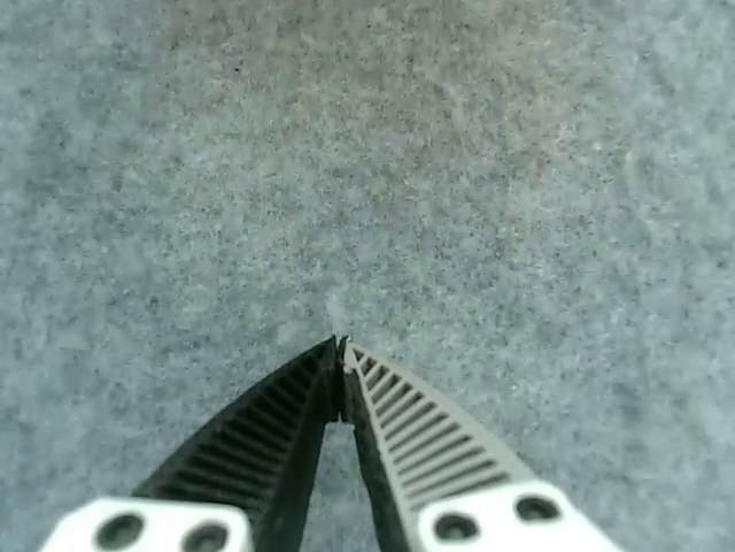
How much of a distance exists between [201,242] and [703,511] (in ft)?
0.465

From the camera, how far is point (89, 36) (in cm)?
16.0

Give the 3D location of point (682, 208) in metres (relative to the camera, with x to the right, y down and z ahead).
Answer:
(0.082, -0.018, 0.135)

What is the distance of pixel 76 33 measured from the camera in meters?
0.161

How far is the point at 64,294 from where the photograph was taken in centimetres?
14.5

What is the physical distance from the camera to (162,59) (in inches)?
6.15

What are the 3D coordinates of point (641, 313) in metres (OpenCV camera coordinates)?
(0.069, 0.009, 0.131)

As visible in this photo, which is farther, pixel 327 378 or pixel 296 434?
pixel 327 378

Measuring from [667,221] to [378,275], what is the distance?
7.6cm

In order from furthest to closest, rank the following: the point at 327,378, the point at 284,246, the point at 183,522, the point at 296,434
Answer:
the point at 284,246, the point at 327,378, the point at 296,434, the point at 183,522

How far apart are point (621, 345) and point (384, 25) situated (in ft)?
0.358

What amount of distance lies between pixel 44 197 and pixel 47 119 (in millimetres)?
25

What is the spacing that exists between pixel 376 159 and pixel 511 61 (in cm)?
4.7

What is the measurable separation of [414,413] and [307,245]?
60 mm

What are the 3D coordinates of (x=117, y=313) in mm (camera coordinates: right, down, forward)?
(-67, 10, 142)

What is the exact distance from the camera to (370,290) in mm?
138

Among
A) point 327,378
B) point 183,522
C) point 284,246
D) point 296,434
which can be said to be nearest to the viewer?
point 183,522

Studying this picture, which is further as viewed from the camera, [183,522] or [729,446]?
[729,446]

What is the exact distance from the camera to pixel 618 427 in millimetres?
126

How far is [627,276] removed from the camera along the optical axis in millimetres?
133

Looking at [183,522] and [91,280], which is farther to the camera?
[91,280]

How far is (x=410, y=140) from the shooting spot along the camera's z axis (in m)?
0.144

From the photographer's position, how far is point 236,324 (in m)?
0.138
